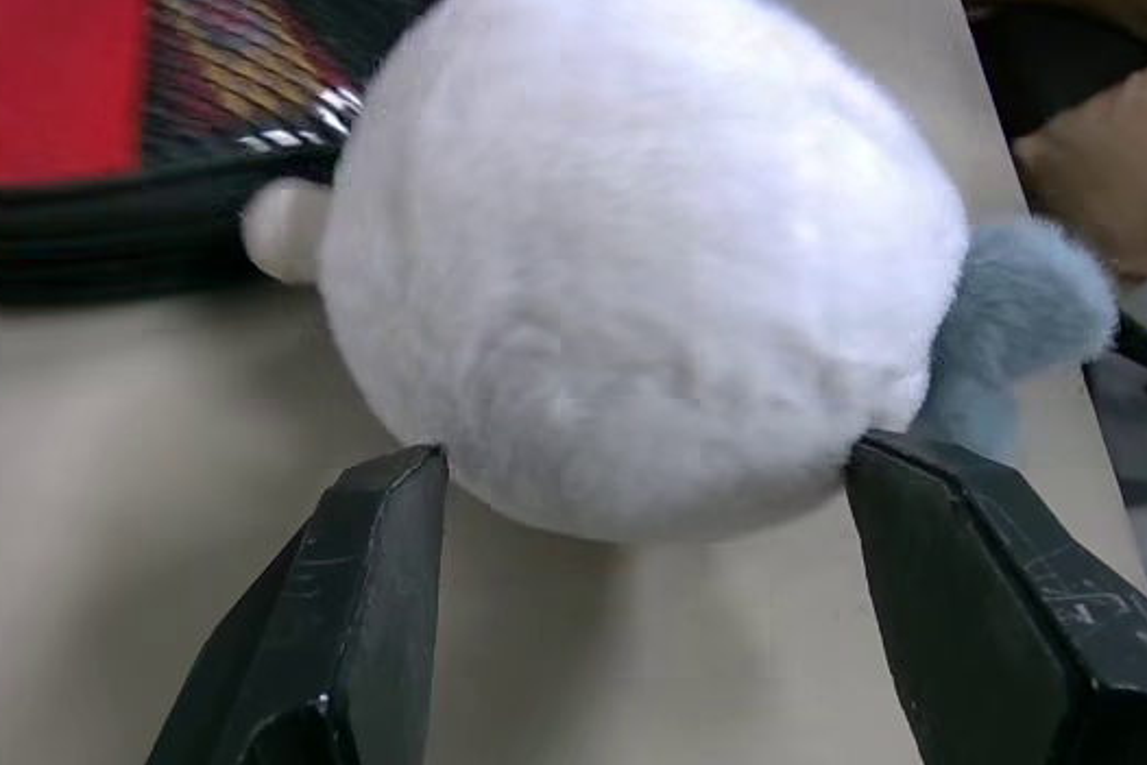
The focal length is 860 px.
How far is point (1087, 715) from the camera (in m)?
0.060
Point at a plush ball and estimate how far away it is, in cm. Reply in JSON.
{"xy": [640, 253], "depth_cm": 8.9}
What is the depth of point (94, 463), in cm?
13.8
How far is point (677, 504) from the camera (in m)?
0.098
